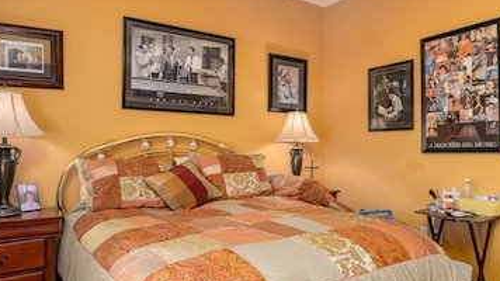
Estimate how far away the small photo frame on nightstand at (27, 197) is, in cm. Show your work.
Edges: (28, 183), (28, 212)
Actual size ≈ 20.4 cm
Size in pixels = 212 − 183 = 29 px
Focal length ≈ 390 px
Distance = focal length × actual size / size in pixels = 390 × 20.4 / 29 = 274.3 cm
